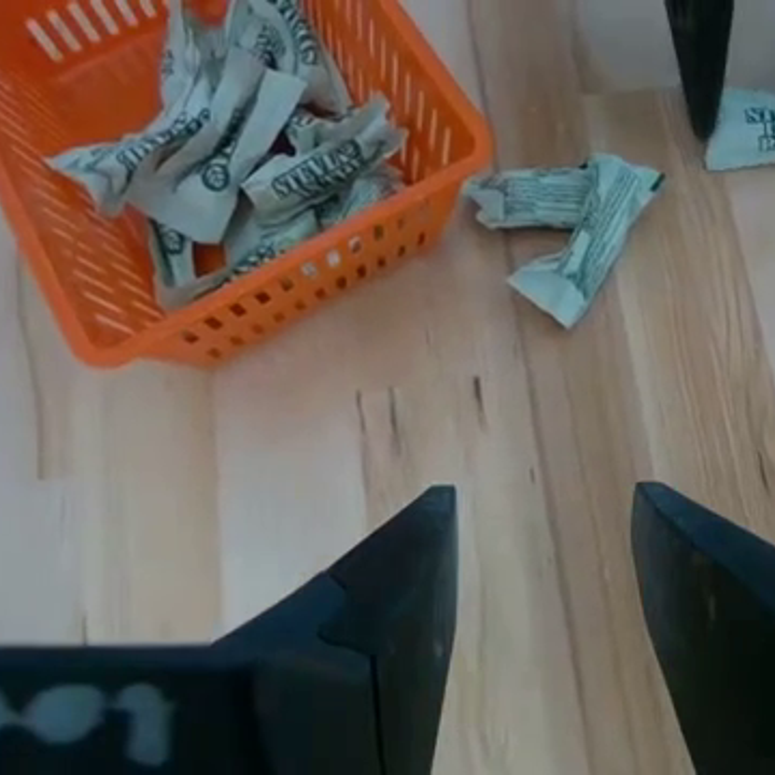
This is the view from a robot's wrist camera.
What's the sideways correction so the jaws line up with the orange bin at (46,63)? Reply in plain English.
=> 6.4 inches left, approximately.
Suppose you drive the end effector forward by 5 inches. Would you still come up short of the orange bin? Write 1 for yes and 0 for no.
=> 1
For pointing straight at the orange bin, is the needed shift up or down in the camera frame? Reply in plain English.
=> Up, as the camera sees it.
